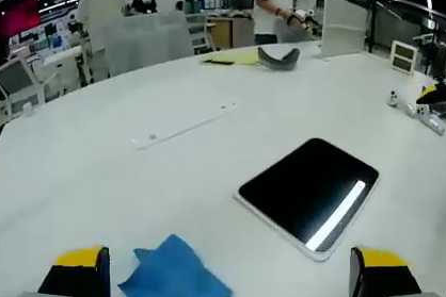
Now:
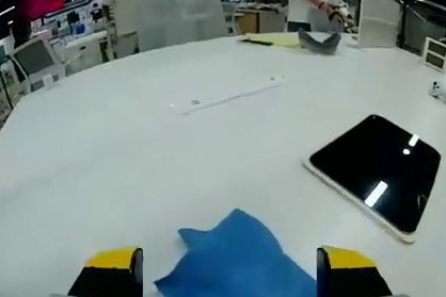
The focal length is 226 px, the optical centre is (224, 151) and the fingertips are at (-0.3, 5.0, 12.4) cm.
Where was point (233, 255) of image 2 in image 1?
[170, 268]
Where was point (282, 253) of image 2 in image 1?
[203, 268]
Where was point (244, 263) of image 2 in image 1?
[177, 274]
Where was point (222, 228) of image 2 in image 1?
[162, 248]
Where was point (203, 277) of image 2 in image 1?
[150, 282]
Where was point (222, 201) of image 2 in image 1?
[166, 227]
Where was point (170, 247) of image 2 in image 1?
[128, 262]
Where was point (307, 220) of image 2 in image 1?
[231, 243]
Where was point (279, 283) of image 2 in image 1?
[200, 289]
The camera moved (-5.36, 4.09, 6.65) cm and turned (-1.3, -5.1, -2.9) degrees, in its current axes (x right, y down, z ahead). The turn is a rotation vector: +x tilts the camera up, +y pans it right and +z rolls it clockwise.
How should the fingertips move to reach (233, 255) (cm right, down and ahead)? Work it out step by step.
Same point in image 1: (170, 268)
Lens distortion: too large to triangulate
Depth by eye ≈ 15.8 cm
Right of the camera ≈ 0.7 cm
Down from the camera ≈ 7.9 cm
Offset = (right, down, depth) − fingertips = (0.7, 7.9, 15.8) − (-0.3, 5.0, 12.4) = (1.0, 2.9, 3.4) cm
Between the fingers? no
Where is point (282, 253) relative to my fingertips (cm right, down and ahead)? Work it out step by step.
Same point in image 1: (203, 268)
Lens distortion: too large to triangulate
Depth by eye ≈ 15.9 cm
Right of the camera ≈ 4.5 cm
Down from the camera ≈ 8.0 cm
Offset = (right, down, depth) − fingertips = (4.5, 8.0, 15.9) − (-0.3, 5.0, 12.4) = (4.8, 3.0, 3.5) cm
Between the fingers? no
